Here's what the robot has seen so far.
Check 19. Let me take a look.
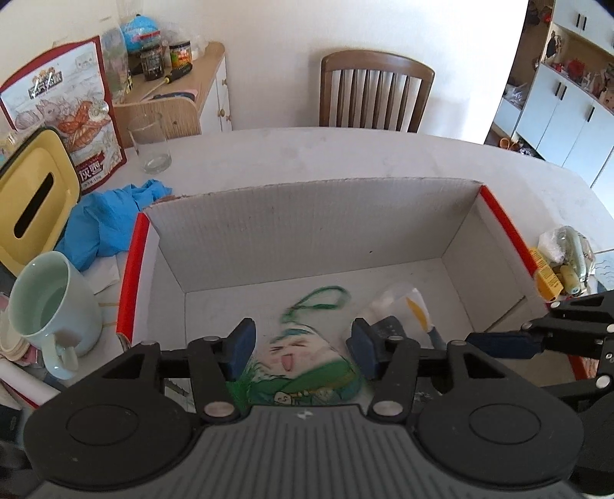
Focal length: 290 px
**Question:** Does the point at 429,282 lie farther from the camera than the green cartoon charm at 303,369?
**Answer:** yes

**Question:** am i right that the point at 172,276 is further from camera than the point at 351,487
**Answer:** yes

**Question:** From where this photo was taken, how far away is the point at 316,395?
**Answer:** ~17.2 centimeters

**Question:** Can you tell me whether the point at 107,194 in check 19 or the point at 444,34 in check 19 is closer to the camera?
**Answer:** the point at 107,194 in check 19

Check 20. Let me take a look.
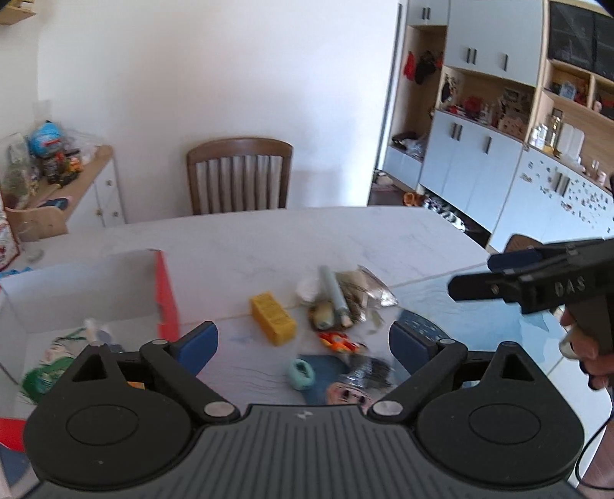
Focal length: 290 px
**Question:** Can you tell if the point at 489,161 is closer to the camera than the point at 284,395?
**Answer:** no

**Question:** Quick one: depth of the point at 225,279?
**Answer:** ~45.6 centimeters

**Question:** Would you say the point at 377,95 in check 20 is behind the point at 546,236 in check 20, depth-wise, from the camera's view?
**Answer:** no

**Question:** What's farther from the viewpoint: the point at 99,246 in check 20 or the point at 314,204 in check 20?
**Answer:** the point at 314,204 in check 20

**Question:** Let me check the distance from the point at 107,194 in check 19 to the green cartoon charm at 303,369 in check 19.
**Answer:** ~26.9 centimeters

